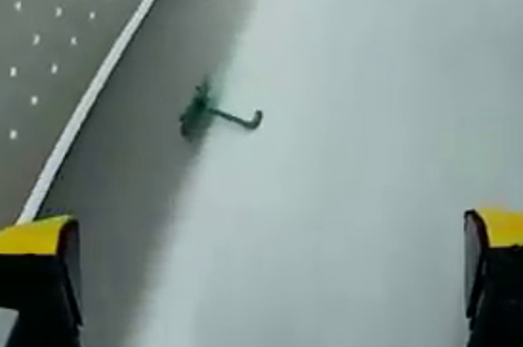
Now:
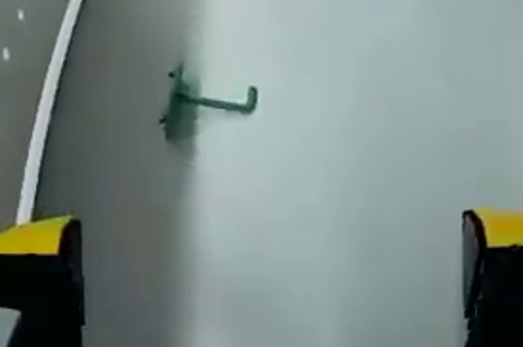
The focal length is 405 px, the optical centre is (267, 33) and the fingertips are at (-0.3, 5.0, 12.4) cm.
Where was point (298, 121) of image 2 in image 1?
[298, 139]
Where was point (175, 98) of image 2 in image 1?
[195, 104]
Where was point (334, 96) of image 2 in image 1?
[327, 127]
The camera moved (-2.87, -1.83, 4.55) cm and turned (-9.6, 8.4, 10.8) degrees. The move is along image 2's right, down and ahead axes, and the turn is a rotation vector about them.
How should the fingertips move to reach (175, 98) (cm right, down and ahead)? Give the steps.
Same point in image 1: (195, 104)
Lens distortion: small
Corrected for the turn = (195, 104) rotated by (9.6, -8.4, -10.8) degrees = (142, 55)
Disparity in y = 55 - 98 = -43 px
Pixels from centre = 55 - 33 = 22 px
Depth = (focal length · move down - pixels from centre · move ahead) / disparity = (405 · (-1.83) - 22 · 4.55) / (-43) = (-741.15 - 100.1) / (-43) = -841.25 / (-43) = 19.6 cm
Right of the camera ≈ -4.6 cm
Down from the camera ≈ 3.3 cm
From the fingertips = (right, down, depth) - fingertips = (-4.6, 3.3, 19.6) - (-0.3, 5.0, 12.4) = (-4.3, -1.7, 7.2) cm
Is that point where the fingertips would close? no
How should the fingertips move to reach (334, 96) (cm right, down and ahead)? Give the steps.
Same point in image 1: (327, 127)
Lens distortion: small
Corrected for the turn = (327, 127) rotated by (9.6, -8.4, -10.8) degrees = (276, 50)
Disparity in x = 276 - 334 = -58 px
Pixels from centre = 276 - 267 = 9 px
Depth = (focal length · move right - pixels from centre · move ahead) / disparity = (405 · (-2.87) - 9 · 4.55) / (-58) = (-1162.35 - 40.95) / (-58) = -1203.3 / (-58) = 20.7 cm
Right of the camera = (x - centre x) · depth / focal length = (334 - 267) · 20.7 / 405 = 3.4 cm
Down from the camera = (y - centre y) · depth / focal length = (96 - 33) · 20.7 / 405 = 3.2 cm
From the fingertips = (right, down, depth) - fingertips = (3.4, 3.2, 20.7) - (-0.3, 5.0, 12.4) = (3.7, -1.8, 8.3) cm
Is that point where the fingertips would close? no
